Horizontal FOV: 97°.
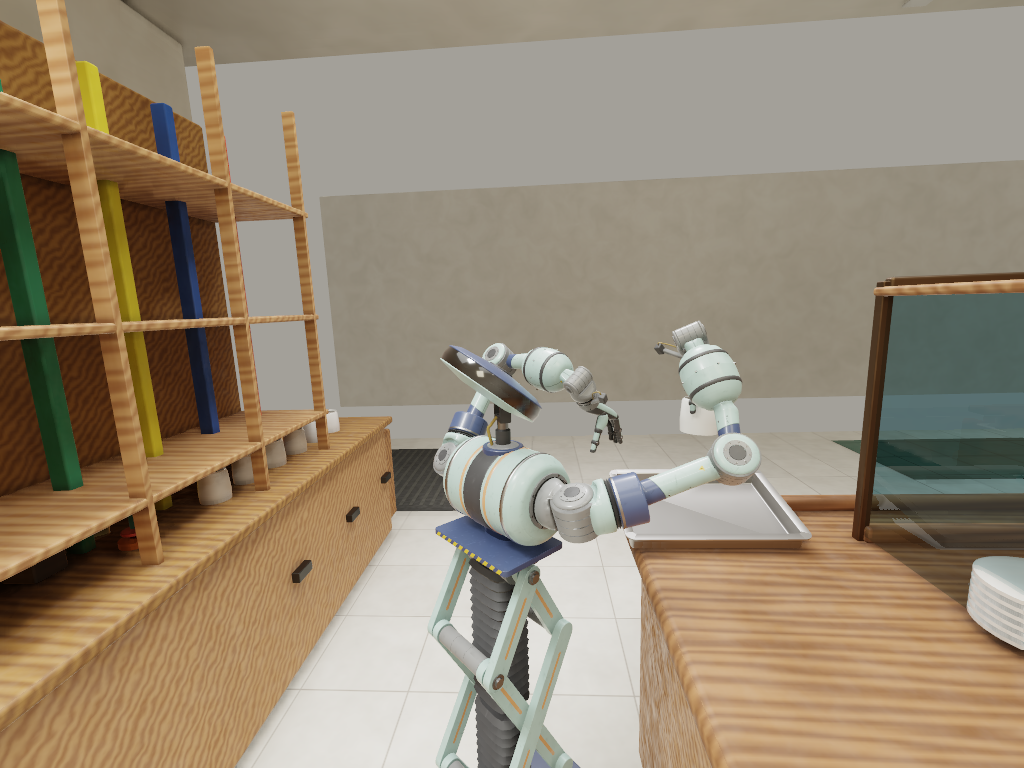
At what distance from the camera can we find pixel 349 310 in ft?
25.831

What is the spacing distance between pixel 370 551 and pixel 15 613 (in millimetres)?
1932

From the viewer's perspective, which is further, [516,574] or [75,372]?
[75,372]

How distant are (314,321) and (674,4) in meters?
3.079

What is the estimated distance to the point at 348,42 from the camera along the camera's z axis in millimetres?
3274

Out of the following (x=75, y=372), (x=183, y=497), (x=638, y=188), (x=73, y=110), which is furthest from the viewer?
(x=638, y=188)

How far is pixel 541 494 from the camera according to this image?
987mm

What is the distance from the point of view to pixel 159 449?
1878mm

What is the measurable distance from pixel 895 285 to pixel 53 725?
2.357 m

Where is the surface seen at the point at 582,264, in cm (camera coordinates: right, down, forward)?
(116.5, -197.5, 750.8)

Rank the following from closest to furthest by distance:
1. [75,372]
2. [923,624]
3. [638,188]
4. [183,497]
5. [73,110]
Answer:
[923,624], [73,110], [75,372], [183,497], [638,188]

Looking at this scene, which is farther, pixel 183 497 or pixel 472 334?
pixel 472 334

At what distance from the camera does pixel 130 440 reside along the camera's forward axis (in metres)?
1.403

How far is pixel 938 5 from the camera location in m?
3.087

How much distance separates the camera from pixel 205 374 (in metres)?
2.147

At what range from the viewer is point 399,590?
2.776m

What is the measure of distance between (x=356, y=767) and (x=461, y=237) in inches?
276.25

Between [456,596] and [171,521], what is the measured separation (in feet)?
4.342

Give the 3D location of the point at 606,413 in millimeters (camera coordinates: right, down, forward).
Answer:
(261, 82, 1256)

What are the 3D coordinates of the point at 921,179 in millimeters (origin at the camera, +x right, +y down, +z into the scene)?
(6302, -3147, 6991)

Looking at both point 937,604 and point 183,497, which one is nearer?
point 937,604

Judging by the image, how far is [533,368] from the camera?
125.3 cm

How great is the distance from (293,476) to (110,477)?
0.713 metres
